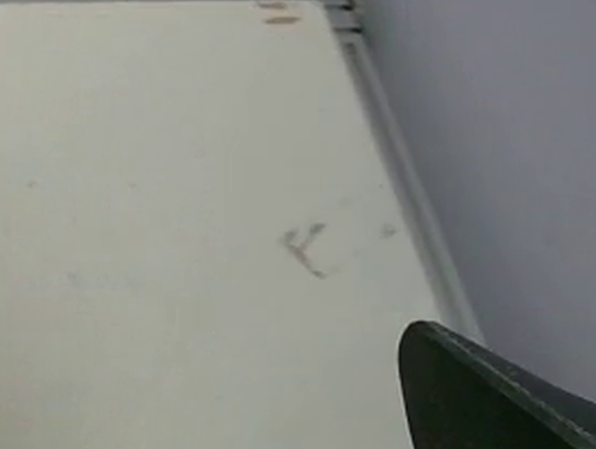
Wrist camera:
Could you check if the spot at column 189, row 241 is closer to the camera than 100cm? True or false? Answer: True
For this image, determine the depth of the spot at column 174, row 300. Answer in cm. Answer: Roughly 59.3cm
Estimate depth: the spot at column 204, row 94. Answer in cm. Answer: Roughly 70.6cm
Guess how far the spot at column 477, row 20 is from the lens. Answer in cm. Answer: Roughly 68.8cm
